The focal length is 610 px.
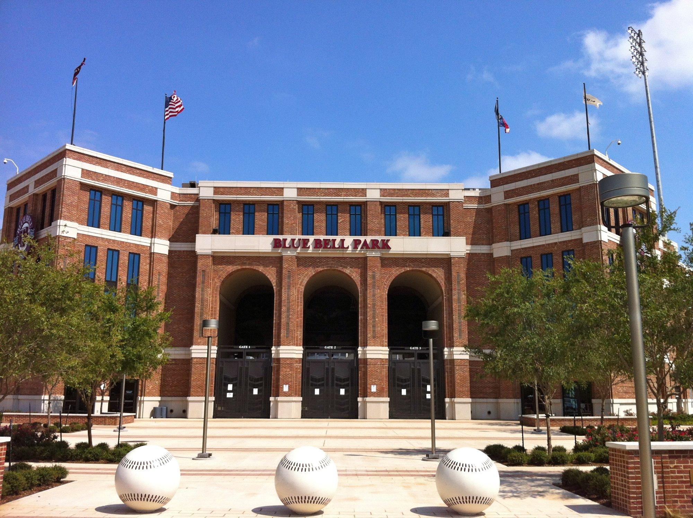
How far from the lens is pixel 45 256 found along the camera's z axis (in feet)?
54.9

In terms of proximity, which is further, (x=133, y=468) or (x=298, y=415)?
(x=298, y=415)

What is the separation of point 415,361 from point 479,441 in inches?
625

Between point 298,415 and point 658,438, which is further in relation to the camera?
point 298,415

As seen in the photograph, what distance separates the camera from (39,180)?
40062 mm

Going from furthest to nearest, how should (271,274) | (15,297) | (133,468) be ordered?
(271,274) → (15,297) → (133,468)

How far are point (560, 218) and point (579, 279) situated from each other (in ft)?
85.0

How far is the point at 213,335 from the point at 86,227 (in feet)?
34.1

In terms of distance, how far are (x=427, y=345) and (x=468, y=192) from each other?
38.5ft

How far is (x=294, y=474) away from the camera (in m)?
10.3

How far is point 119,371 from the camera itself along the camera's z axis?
21484 millimetres

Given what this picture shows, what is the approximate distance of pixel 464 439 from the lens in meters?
24.9

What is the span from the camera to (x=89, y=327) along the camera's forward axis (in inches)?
619

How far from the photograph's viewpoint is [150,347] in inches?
864

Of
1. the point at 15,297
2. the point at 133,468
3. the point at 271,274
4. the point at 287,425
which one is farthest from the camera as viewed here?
the point at 271,274

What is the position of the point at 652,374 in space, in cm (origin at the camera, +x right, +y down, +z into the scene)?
(716, 271, 1418)

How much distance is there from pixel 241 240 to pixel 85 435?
17.7 meters

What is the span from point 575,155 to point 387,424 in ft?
67.3

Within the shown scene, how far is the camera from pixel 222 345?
44531 millimetres

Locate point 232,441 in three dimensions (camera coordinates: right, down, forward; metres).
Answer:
(-4.44, 7.10, 23.66)

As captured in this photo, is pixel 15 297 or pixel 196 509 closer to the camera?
pixel 196 509

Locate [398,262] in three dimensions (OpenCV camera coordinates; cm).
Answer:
(351, 22, 4112)

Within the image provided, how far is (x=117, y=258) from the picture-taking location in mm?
39375
